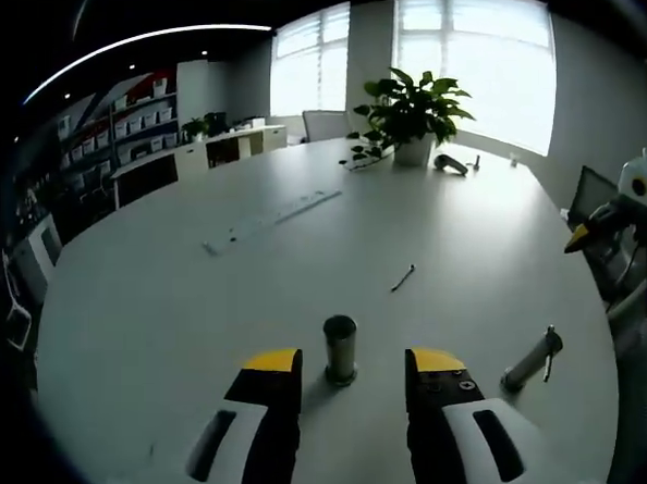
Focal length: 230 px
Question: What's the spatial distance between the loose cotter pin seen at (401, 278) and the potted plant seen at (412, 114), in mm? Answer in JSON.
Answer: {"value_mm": 609}

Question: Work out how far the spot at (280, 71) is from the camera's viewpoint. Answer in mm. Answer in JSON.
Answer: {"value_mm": 3113}

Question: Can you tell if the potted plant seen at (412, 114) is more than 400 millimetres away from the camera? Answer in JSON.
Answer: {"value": true}

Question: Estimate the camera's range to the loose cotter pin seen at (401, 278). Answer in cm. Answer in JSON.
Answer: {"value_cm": 25.3}

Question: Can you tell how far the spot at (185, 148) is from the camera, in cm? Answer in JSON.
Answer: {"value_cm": 209.6}

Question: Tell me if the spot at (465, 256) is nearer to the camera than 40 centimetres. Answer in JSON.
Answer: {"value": true}

